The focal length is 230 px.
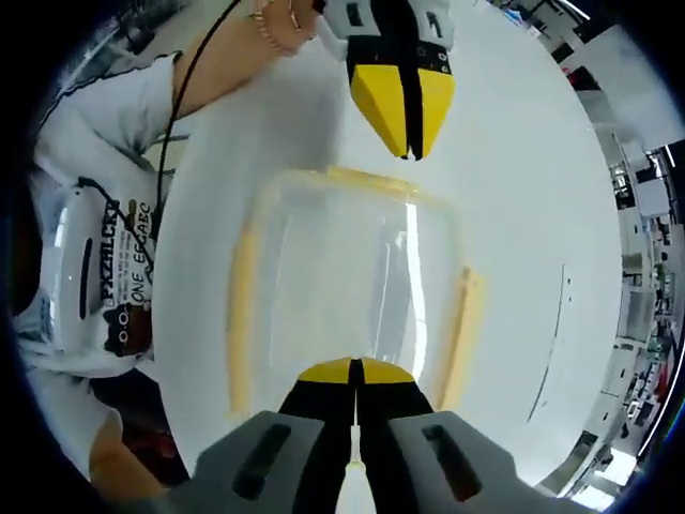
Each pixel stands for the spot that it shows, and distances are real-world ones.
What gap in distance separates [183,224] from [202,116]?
0.456 feet

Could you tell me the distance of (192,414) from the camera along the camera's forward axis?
16.3 cm

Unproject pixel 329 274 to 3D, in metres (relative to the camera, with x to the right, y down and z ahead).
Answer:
(-0.023, 0.012, 0.201)

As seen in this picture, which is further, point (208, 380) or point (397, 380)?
point (208, 380)

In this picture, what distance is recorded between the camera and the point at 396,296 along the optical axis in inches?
8.31

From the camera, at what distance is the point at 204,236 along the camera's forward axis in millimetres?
183

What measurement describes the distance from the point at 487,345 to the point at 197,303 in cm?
32.3

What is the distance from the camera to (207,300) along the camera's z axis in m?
0.180

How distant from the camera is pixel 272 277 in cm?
19.3

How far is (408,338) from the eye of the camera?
0.691ft

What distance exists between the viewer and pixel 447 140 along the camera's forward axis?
23.4cm

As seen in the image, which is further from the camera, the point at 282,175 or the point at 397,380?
the point at 282,175

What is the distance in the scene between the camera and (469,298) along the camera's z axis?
22.5 centimetres

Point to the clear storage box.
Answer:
[348,289]

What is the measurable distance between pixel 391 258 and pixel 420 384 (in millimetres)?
140

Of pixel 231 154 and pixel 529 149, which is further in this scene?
pixel 529 149

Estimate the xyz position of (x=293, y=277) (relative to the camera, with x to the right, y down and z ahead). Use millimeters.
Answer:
(-54, 15, 196)

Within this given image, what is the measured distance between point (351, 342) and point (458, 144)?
0.861 feet
